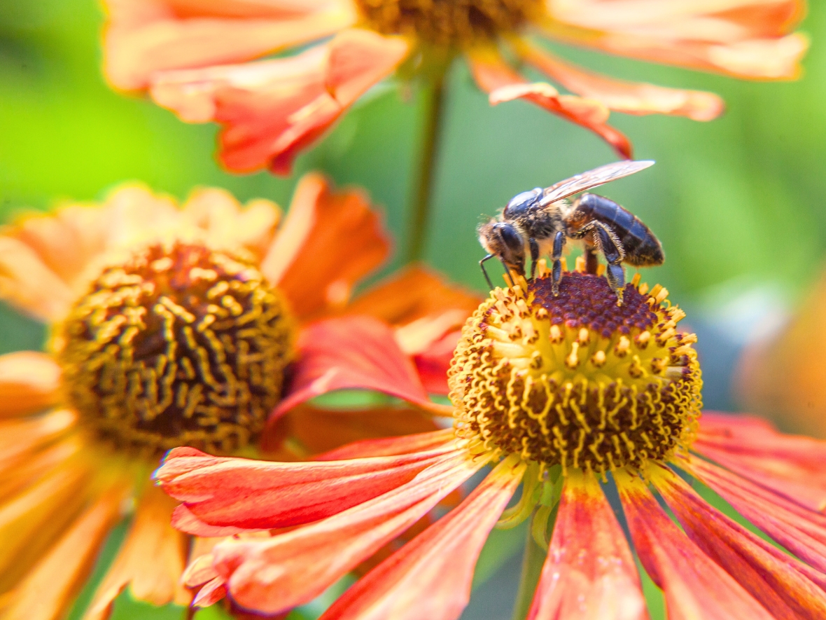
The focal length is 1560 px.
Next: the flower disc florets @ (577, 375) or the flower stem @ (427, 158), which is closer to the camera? the flower disc florets
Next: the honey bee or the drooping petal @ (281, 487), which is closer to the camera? the drooping petal
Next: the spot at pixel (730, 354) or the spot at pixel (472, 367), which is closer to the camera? the spot at pixel (472, 367)
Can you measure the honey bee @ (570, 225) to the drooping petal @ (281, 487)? 3.4 centimetres
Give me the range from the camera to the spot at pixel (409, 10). 13.8 centimetres
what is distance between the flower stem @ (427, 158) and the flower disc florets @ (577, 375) 3.0 centimetres
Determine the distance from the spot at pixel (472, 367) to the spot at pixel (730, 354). 6.1 centimetres
